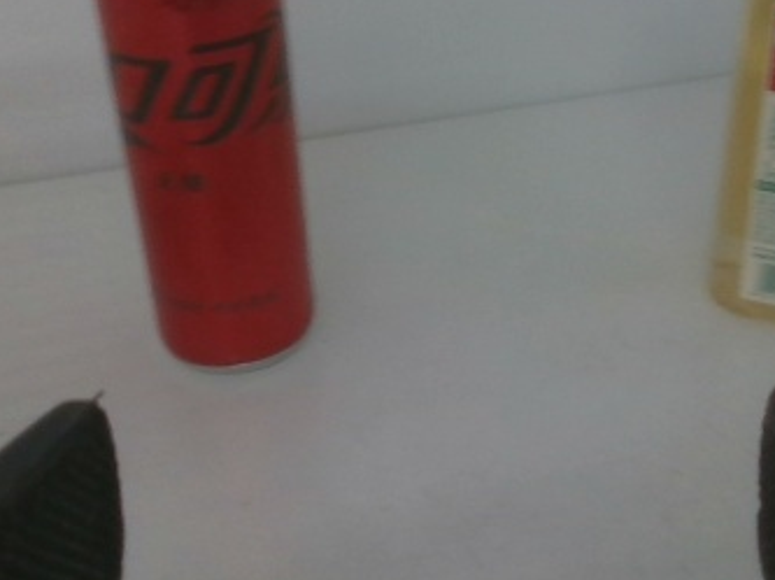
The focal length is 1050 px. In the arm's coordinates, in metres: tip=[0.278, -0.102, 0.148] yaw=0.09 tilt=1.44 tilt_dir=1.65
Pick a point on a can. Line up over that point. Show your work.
Can: pixel (203, 136)
Spot straight below the gripper: below the picture
Offset right in the picture ≈ -0.061 m
Offset up in the picture ≈ 0.202 m
Picture right, in the arm's axes = (cos(yaw), sin(yaw)) = (cos(0.09), sin(0.09)) = (0.996, 0.090)
Picture up, in the arm's axes = (-sin(yaw), cos(yaw)) = (-0.090, 0.996)
Move = offset right × picture right + offset up × picture up = -0.061 × (0.996, 0.090) + 0.202 × (-0.090, 0.996) = (-0.079, 0.196) m
Target = tip + move = (0.278, -0.102) + (-0.079, 0.196) = (0.199, 0.094) m
Distance to move = √((-0.079)² + 0.196²) = 0.211 m
Already lined up (within 0.02 m)? 0.211 ≥ 0.02, so no
